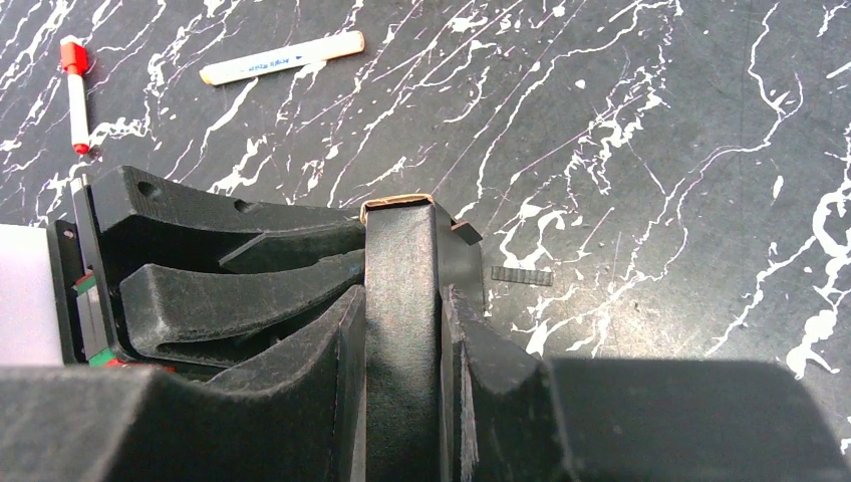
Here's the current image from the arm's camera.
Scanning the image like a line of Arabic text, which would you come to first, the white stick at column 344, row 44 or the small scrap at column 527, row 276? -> the small scrap
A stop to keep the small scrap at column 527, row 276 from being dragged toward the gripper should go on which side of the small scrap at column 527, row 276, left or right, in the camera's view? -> left
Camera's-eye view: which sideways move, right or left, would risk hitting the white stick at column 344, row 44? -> left
